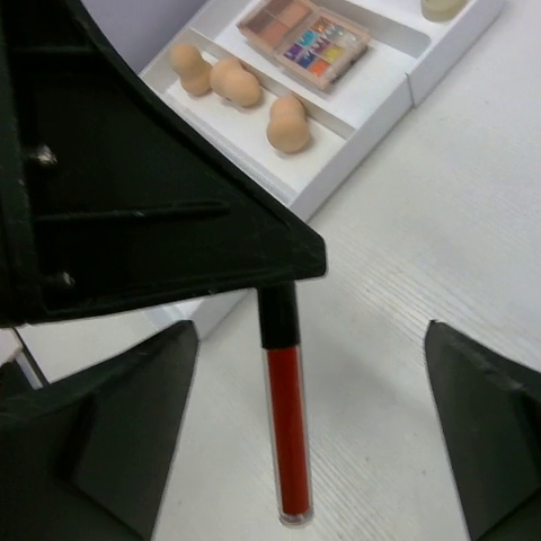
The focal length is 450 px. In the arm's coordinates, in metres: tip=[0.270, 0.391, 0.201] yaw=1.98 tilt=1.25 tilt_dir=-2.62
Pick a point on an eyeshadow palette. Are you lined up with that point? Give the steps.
Eyeshadow palette: at (310, 40)
Going straight down, the gripper lands at: (308, 330)
Gap right in the image ≈ -0.056 m
Gap up in the image ≈ 0.334 m
Image right, in the arm's axes = (cos(yaw), sin(yaw)) = (cos(1.98), sin(1.98)) = (-0.398, 0.917)
Image up, in the arm's axes = (-sin(yaw), cos(yaw)) = (-0.917, -0.398)
Move = gap right × image right + gap up × image up = -0.056 × (-0.398, 0.917) + 0.334 × (-0.917, -0.398) = (-0.284, -0.184) m
Target = tip + move = (0.270, 0.391) + (-0.284, -0.184) = (-0.014, 0.207) m
Length of the move = √((-0.284)² + (-0.184)²) = 0.338 m
Lined up (within 0.02 m)? 0.338 ≥ 0.02, so no
